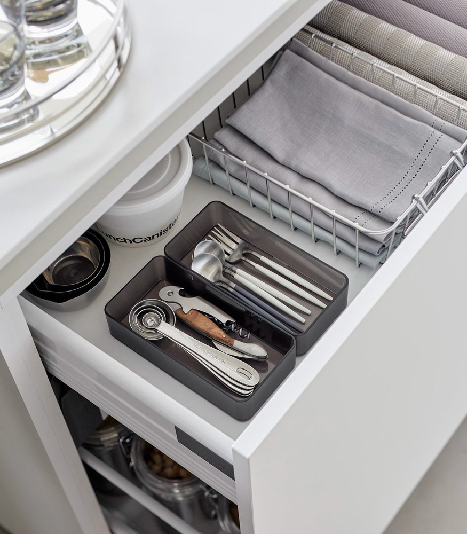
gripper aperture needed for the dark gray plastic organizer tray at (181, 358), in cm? ~9.9 cm.
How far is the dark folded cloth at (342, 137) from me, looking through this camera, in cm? ~124.8 cm.
